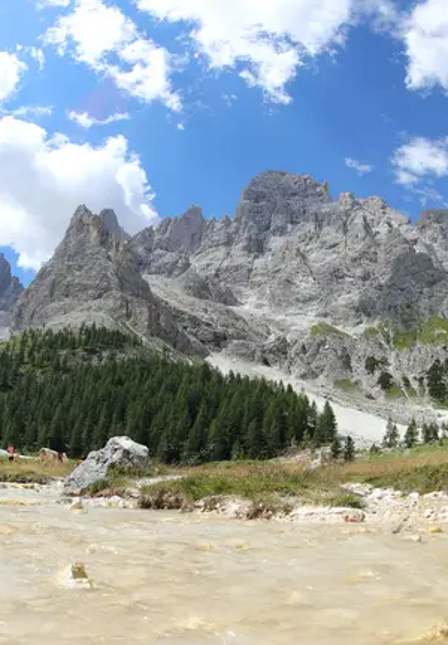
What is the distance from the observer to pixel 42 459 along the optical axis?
6195 centimetres

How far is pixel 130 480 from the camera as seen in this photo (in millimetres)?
35551

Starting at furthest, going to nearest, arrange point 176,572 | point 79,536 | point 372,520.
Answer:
point 372,520 → point 79,536 → point 176,572

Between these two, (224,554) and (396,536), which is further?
(396,536)

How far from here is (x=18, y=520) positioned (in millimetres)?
18079

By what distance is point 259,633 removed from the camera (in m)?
6.78

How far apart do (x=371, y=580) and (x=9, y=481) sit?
125 ft

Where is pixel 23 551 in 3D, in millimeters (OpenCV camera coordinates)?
(-4267, 4900, 12022)

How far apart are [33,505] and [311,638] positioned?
21108 mm

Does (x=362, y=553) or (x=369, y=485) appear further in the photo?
(x=369, y=485)

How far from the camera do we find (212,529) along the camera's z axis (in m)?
18.3

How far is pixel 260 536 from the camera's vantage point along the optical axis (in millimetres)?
16546

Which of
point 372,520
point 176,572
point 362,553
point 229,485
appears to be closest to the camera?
point 176,572

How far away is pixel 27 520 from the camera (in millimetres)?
18296

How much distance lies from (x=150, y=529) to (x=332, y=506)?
8199 mm

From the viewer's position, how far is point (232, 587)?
9.29 m

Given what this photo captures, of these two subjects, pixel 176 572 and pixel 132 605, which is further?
pixel 176 572

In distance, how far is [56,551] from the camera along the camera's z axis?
12321 mm

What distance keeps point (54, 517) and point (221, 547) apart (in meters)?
8.72

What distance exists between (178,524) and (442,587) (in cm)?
1206

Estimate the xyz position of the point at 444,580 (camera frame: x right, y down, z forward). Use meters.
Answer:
(3.71, 4.36, 9.61)

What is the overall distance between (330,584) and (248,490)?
55.1 feet

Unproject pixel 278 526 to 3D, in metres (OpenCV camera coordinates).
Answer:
(1.85, 6.98, 19.45)
